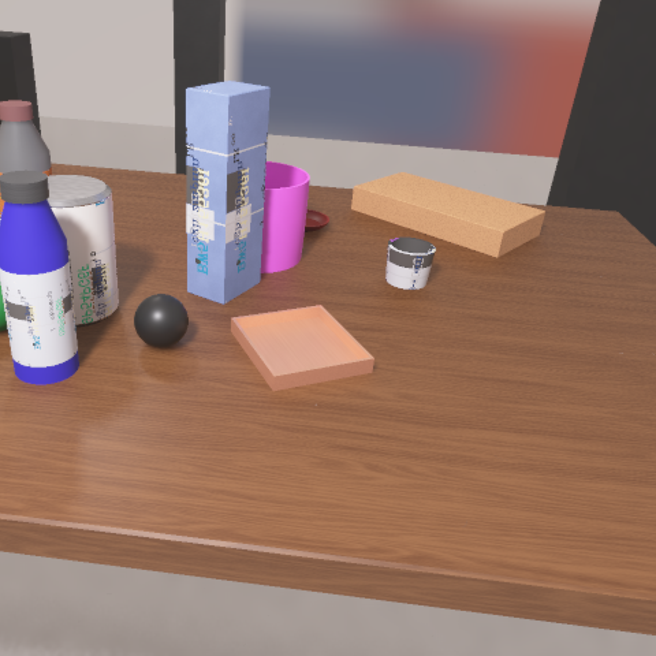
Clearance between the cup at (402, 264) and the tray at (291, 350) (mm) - 108 millimetres
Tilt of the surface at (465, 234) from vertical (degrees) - 0°
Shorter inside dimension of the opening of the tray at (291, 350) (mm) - 78 millimetres
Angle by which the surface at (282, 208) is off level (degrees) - 89°
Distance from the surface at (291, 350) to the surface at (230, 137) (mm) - 178 millimetres
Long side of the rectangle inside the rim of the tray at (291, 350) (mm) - 88 millimetres
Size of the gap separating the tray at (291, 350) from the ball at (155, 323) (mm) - 40 millimetres
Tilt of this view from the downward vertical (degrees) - 61°
